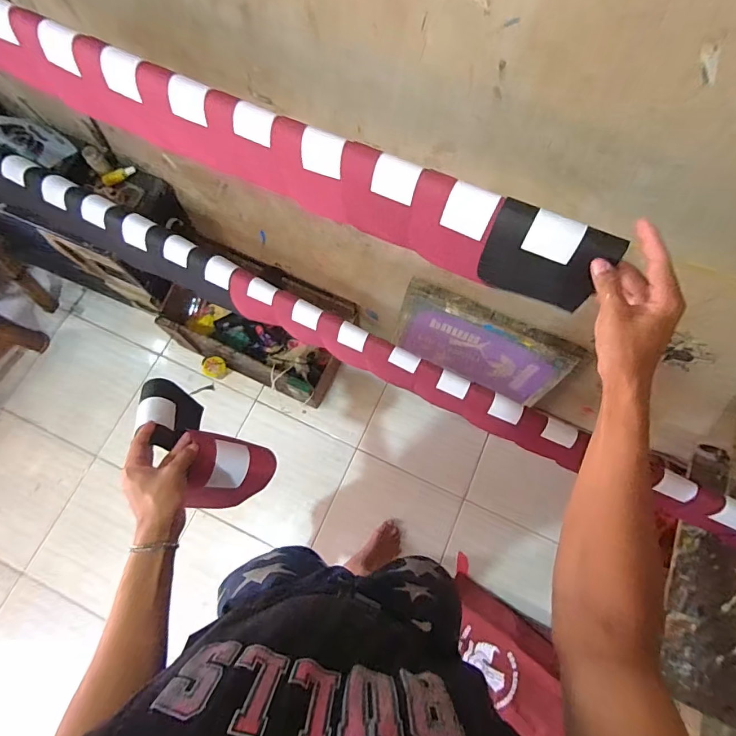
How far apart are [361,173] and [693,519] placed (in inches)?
34.73

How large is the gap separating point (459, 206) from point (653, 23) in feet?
0.847

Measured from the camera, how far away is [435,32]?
20.36 inches

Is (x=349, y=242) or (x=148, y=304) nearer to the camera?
(x=349, y=242)

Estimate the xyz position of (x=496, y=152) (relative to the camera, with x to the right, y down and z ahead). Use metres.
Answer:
(0.196, -0.332, 0.648)

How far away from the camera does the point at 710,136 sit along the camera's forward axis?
0.492 m

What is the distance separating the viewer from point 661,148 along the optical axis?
20.79 inches

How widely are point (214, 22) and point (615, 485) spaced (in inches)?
32.78

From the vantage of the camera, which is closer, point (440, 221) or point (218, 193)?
point (440, 221)

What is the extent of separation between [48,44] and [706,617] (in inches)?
52.44

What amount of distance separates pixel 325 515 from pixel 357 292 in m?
0.747

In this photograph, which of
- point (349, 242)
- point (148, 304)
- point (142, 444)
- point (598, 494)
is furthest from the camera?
point (148, 304)

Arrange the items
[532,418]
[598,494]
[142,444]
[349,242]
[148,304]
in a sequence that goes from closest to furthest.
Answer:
[598,494], [142,444], [532,418], [349,242], [148,304]

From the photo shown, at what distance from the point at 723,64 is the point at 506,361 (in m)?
0.779

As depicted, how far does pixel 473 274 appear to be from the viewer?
1.685 ft

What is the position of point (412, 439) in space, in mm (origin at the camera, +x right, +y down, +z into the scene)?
(157, 250, 1515)

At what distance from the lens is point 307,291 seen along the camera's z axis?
141.8 cm

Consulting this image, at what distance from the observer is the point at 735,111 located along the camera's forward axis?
1.512ft

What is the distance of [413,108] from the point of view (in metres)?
0.634

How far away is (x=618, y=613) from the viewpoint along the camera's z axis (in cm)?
35.5

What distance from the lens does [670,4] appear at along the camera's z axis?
407mm

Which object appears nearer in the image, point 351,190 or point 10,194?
point 351,190

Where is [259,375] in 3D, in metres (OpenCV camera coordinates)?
(-0.381, 0.026, 1.481)
